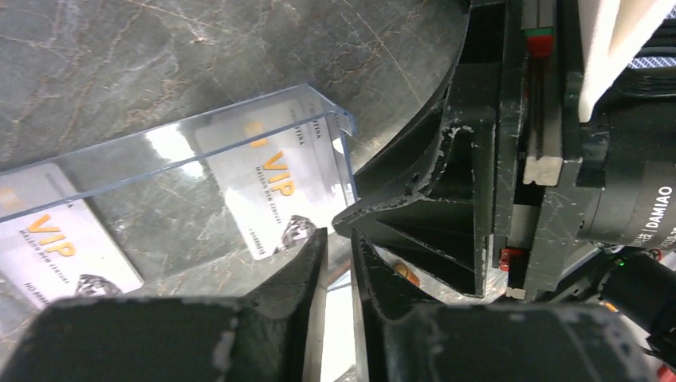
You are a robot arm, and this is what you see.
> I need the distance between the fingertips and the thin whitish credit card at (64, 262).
roughly 164 mm
